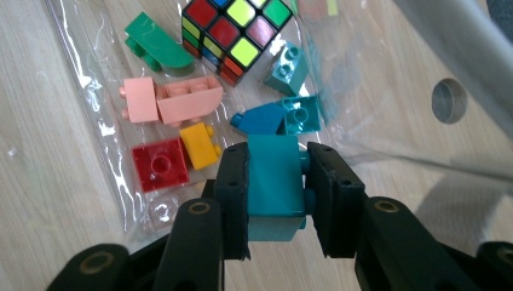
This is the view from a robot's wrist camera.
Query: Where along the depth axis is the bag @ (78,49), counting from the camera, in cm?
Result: 20.2 cm
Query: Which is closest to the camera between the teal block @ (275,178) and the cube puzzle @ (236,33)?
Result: the teal block
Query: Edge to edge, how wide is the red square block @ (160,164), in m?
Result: 0.036 m
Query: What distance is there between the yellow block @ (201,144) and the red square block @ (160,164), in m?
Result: 0.035 m
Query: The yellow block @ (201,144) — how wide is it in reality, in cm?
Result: 2.0 cm
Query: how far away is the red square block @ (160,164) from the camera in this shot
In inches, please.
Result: 7.8 in
